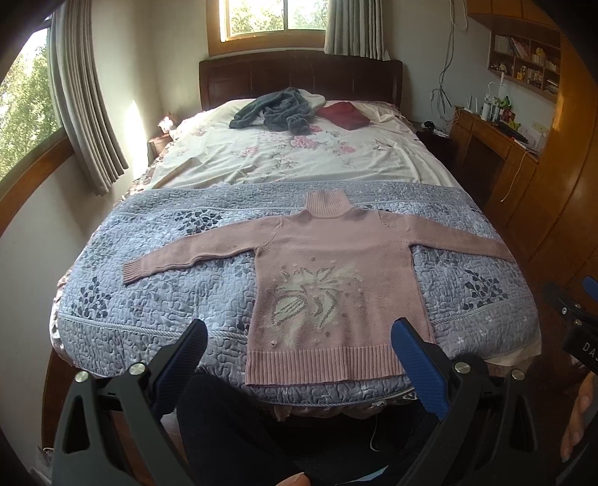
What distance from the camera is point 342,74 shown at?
1.495 meters

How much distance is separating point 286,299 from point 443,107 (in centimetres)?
250.8

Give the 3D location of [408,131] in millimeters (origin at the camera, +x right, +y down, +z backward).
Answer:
(792, -894, -1349)

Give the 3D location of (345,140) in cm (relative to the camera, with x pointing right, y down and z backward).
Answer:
(27.0, -66.6, -120.2)

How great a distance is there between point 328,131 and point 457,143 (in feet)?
5.315

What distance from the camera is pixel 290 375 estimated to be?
432 millimetres

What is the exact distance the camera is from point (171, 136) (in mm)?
1565

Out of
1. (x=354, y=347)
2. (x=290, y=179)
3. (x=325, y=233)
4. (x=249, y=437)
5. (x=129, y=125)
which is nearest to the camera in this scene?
(x=249, y=437)

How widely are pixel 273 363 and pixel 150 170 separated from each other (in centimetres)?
118.9

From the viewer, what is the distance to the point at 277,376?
42.9 centimetres

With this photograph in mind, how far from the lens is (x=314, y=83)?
156.1cm

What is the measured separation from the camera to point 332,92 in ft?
5.284

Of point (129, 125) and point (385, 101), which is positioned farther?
point (385, 101)

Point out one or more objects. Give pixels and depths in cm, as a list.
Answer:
- headboard [299,74]: 150.7 cm
- small pink turtleneck sweater [329,258]: 63.9 cm
- folded dark red cloth [344,114]: 138.1 cm
- grey garment [276,108]: 133.9 cm
- blue quilted bedspread [168,299]: 52.7 cm

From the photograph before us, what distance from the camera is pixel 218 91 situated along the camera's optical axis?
155.5cm

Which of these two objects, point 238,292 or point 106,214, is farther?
point 106,214

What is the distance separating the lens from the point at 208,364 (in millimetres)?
418
